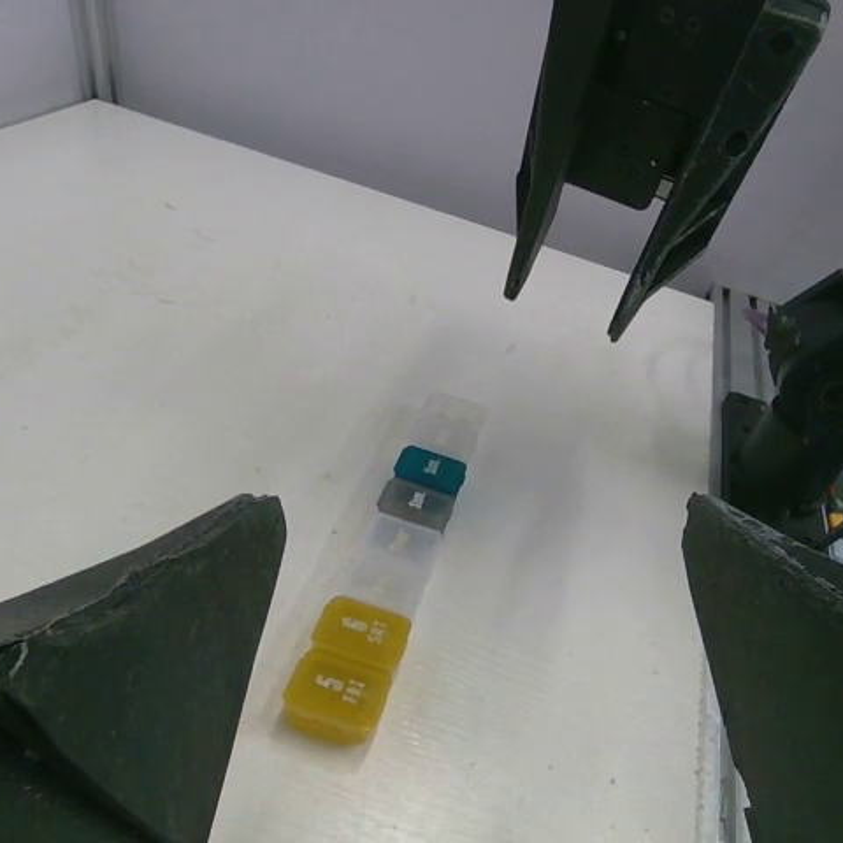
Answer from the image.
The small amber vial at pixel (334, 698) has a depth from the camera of 0.29 meters.
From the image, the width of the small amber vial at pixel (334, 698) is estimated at 0.04 meters.
